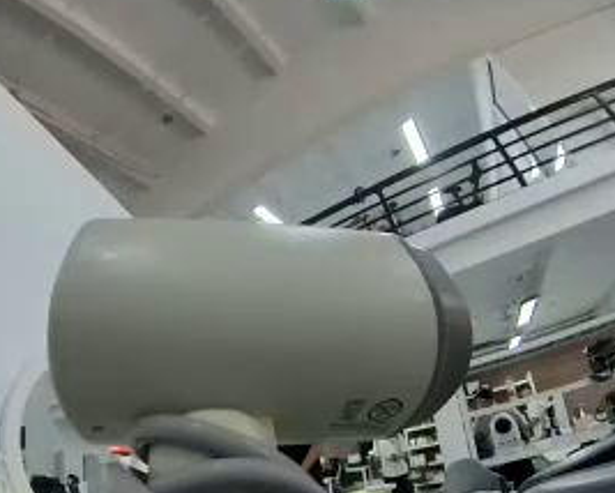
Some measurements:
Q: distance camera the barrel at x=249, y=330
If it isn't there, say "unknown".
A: approximately 0.09 m
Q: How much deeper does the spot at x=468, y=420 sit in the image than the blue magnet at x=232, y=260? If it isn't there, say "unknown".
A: unknown
